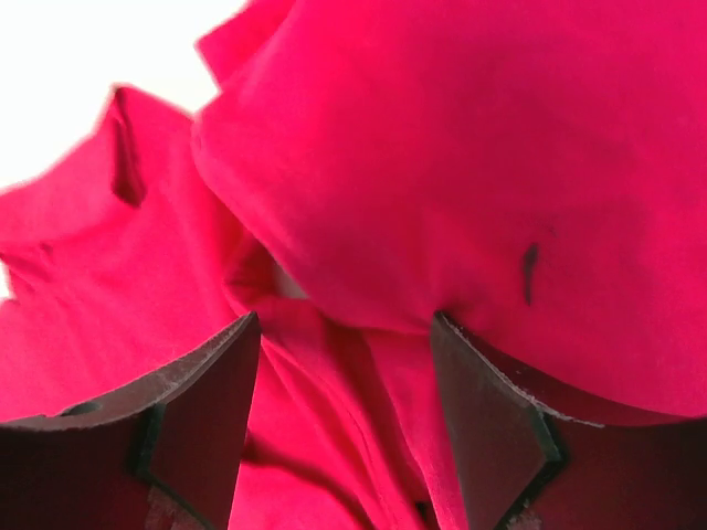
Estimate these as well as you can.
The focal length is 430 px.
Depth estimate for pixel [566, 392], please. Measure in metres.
around 0.082 metres

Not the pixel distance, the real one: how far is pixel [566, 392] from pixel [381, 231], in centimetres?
around 6.7 centimetres

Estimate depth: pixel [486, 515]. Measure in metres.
around 0.095 metres

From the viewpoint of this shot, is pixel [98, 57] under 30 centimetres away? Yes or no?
yes

